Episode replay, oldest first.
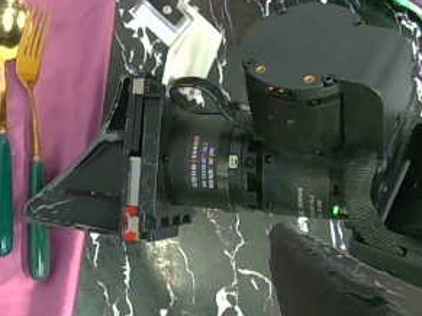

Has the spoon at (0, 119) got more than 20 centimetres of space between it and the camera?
Yes
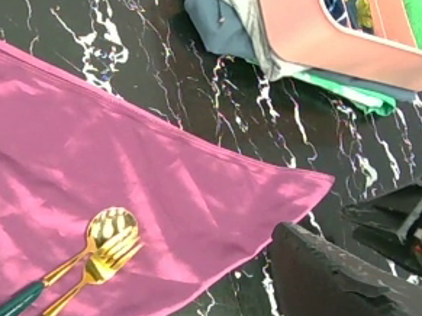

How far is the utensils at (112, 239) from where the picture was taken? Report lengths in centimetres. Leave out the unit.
47.3
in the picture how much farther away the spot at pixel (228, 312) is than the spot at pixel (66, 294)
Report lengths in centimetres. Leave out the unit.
9.3
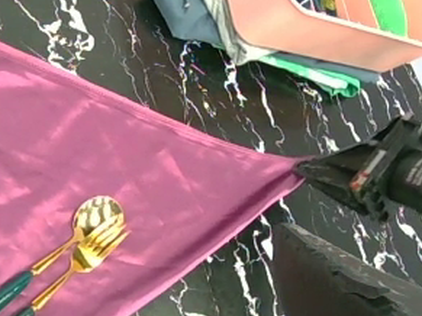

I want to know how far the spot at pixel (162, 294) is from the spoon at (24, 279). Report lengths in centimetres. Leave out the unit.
13.5
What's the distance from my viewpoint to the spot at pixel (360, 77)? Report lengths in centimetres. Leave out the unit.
77.2
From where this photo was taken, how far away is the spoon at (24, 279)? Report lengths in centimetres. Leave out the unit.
42.5
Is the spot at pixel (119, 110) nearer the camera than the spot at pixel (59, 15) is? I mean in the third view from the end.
Yes
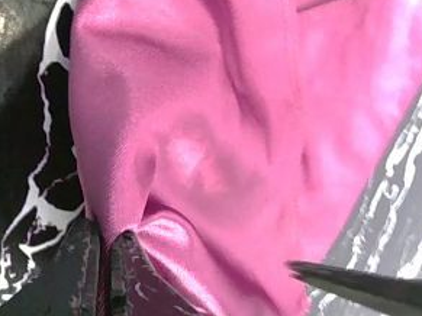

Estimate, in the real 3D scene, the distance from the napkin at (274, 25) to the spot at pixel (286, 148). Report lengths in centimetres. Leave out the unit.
5.8
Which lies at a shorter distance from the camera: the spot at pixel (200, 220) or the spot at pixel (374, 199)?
spot at pixel (200, 220)
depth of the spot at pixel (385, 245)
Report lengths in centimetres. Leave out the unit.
46.4
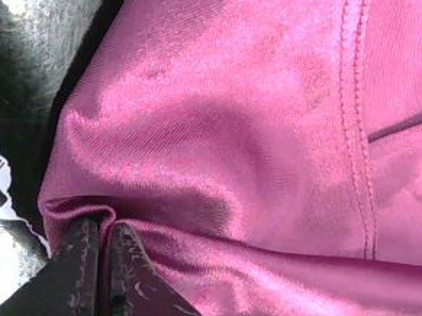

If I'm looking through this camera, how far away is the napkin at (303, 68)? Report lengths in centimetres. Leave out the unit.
15.2
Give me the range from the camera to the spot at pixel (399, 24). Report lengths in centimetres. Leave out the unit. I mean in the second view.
70.3
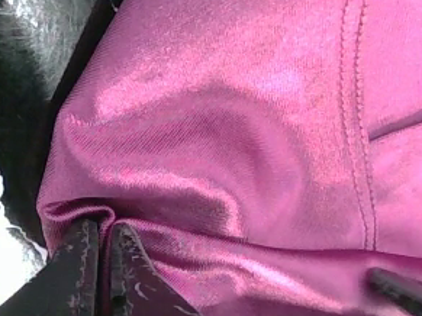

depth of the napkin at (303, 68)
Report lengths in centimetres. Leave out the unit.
15.2
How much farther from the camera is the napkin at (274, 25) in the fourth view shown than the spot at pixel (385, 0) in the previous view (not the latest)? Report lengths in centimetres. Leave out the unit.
5.8
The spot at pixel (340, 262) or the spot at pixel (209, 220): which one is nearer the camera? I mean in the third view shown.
spot at pixel (340, 262)
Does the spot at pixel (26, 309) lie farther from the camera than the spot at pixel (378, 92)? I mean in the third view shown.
No
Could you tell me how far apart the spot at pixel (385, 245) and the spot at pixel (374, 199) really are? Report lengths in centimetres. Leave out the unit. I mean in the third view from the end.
8.0
